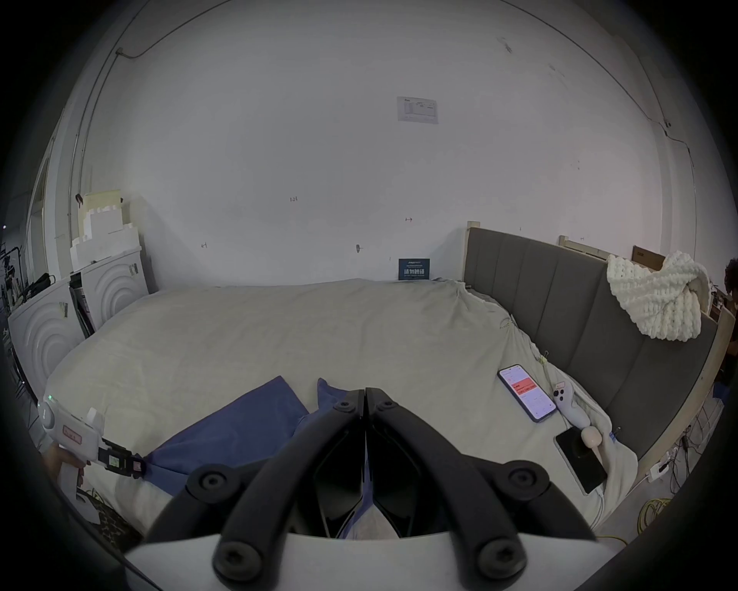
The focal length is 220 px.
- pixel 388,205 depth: 1076 millimetres
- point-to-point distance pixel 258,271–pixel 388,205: 823 millimetres
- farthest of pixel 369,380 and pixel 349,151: pixel 349,151
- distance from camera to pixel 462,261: 1185 millimetres
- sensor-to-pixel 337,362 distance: 532 millimetres
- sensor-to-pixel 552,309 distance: 461 millimetres
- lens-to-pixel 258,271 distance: 1170 millimetres
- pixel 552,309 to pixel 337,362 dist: 604 millimetres
